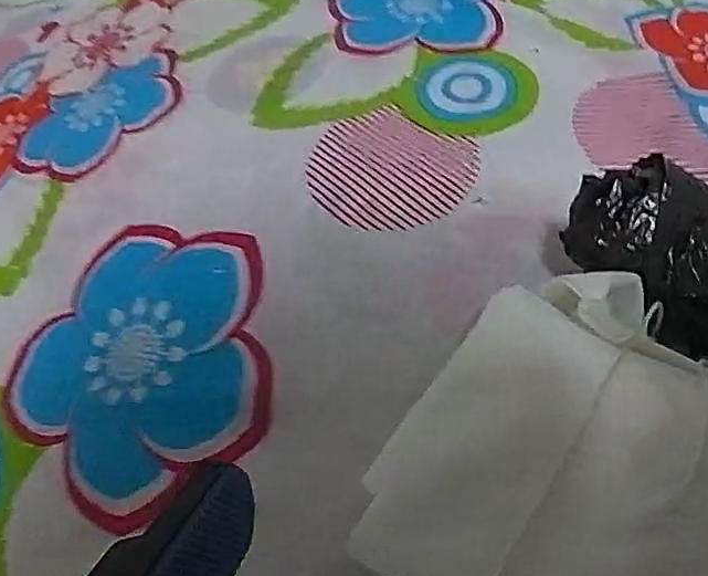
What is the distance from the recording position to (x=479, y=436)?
12.6 cm

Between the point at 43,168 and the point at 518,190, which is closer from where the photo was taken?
the point at 518,190

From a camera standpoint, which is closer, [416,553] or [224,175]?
[416,553]

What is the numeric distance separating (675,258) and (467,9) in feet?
0.54

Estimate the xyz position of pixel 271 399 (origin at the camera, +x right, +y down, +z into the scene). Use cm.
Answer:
(-2.1, 2.7, 16.7)

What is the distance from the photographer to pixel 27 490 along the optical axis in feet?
0.53

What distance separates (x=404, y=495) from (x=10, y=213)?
184 millimetres

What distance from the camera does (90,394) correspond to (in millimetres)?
177

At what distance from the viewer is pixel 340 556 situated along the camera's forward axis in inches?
5.52

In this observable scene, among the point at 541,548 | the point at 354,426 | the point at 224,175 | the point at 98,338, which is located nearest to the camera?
the point at 541,548

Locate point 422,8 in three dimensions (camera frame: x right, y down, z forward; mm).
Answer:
(24, -115, 264)

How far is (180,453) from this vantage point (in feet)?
0.53

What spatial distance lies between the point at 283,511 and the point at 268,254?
0.247 feet

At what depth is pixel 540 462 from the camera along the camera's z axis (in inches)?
4.72

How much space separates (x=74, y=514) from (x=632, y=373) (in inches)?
5.40

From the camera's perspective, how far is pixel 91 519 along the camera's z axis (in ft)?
0.51

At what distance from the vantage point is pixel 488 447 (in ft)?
0.41

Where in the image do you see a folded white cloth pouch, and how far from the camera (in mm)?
(591, 495), 114 mm
